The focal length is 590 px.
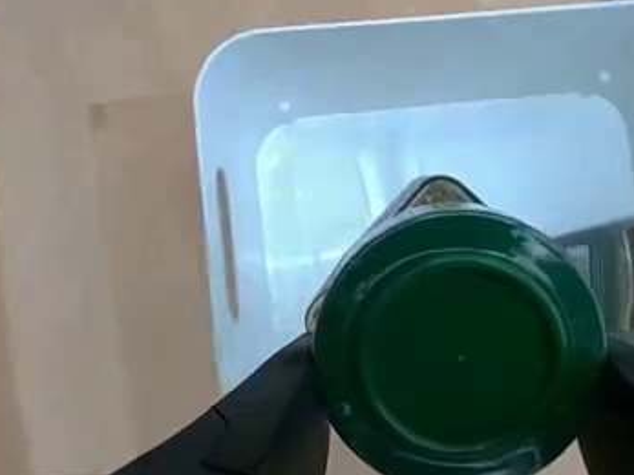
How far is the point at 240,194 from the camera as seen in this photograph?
25.4cm

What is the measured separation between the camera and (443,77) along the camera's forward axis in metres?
0.249

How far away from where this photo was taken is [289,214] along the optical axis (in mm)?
276

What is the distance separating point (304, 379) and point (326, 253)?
0.189 metres

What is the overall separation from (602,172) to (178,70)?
205 millimetres

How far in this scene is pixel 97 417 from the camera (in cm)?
27.5

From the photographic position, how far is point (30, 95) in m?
0.291

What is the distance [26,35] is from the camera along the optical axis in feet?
0.963

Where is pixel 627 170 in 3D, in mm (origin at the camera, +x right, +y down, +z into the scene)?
(147, -32, 265)

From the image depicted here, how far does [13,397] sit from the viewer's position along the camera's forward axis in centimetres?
27.8

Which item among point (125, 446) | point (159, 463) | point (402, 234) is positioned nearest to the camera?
point (159, 463)

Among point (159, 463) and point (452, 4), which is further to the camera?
point (452, 4)

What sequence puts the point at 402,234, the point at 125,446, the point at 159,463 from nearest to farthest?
the point at 159,463
the point at 402,234
the point at 125,446

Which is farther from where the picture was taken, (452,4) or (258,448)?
(452,4)

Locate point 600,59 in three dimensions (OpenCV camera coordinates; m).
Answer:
(0.120, -0.076, 0.241)

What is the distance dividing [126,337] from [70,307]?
0.094ft

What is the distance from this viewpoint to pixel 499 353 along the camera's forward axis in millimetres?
86

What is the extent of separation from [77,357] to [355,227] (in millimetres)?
138

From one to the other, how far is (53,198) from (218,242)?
119mm

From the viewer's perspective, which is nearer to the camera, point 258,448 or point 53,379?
point 258,448

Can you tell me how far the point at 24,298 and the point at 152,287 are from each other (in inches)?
2.24

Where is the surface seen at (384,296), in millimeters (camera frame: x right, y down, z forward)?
(10, 9, 88)

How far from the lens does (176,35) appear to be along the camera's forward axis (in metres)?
0.290
